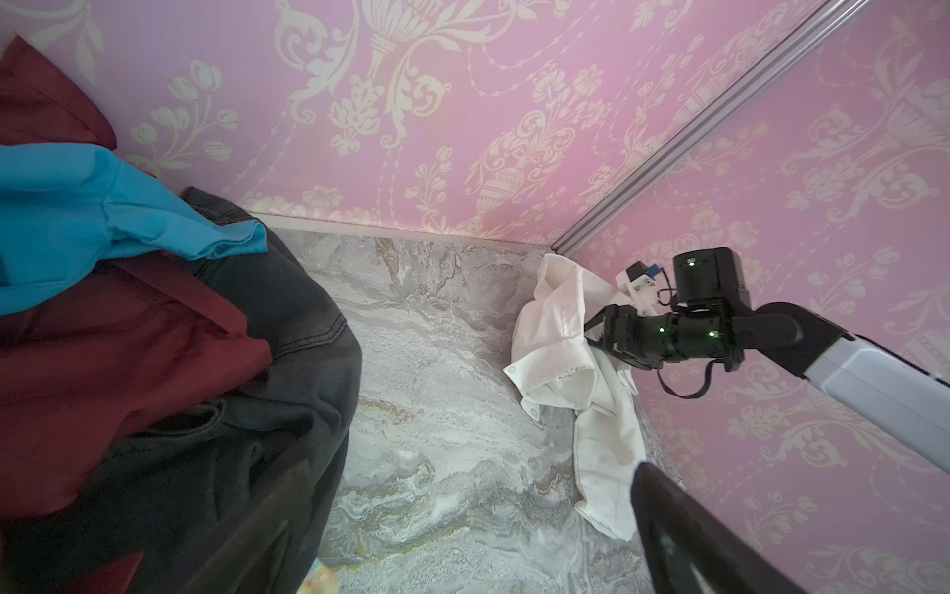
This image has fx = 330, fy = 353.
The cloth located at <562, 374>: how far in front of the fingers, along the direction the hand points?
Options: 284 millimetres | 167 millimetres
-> 284 millimetres
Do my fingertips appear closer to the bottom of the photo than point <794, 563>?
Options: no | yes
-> no
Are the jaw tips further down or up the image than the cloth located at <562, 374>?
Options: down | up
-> down
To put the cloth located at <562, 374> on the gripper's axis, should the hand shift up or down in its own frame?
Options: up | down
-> down
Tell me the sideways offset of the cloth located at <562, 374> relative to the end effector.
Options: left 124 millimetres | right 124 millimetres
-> right 124 millimetres
